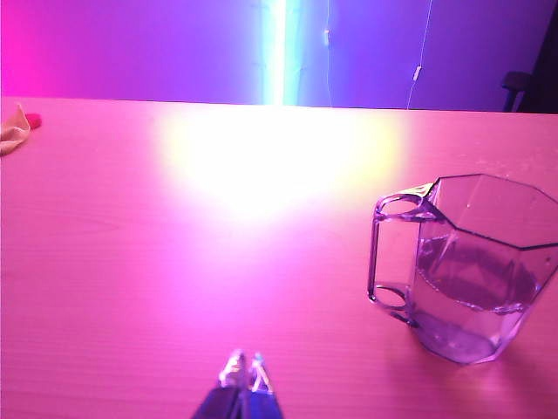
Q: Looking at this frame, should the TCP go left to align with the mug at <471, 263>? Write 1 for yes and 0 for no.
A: 0
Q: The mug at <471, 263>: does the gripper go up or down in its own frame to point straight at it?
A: down
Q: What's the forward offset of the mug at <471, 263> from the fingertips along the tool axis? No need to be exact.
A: about 0.11 m
